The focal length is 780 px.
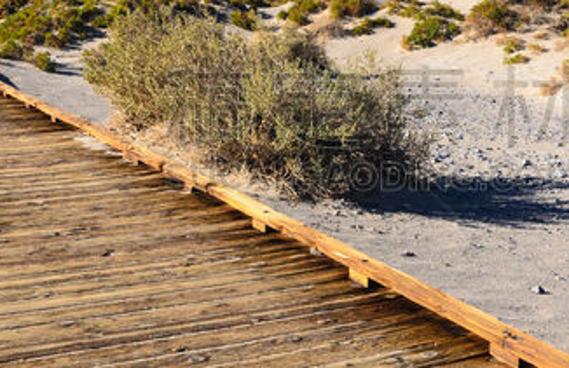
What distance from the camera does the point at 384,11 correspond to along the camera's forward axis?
20.6 metres

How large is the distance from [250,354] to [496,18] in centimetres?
1501

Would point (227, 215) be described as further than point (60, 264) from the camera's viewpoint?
Yes

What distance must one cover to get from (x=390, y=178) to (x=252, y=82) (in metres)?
1.73

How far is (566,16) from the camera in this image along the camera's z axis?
16.6 m

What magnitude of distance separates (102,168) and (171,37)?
2.52m

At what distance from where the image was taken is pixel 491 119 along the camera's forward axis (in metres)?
12.5

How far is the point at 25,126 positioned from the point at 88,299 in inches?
217

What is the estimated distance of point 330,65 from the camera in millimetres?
16390

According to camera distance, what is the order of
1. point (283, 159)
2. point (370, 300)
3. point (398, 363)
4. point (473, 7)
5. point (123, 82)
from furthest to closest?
point (473, 7)
point (123, 82)
point (283, 159)
point (370, 300)
point (398, 363)

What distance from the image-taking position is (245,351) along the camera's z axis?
146 inches

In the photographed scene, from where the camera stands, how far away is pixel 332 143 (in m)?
7.64

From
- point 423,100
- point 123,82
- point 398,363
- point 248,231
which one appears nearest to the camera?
point 398,363

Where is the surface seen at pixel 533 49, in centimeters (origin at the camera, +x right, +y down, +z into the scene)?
(513, -277, 1558)

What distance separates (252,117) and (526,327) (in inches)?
141

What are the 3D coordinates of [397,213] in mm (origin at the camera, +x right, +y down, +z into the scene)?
(1053, 271, 7228)

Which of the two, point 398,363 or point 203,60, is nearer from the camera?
point 398,363

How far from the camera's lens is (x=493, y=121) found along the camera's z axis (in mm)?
12358

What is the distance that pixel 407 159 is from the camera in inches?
320

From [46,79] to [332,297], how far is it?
12.9 metres

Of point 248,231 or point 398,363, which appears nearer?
point 398,363

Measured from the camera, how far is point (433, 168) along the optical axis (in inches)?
358

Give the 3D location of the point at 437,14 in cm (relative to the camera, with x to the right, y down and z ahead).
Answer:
(378, -419, 1887)
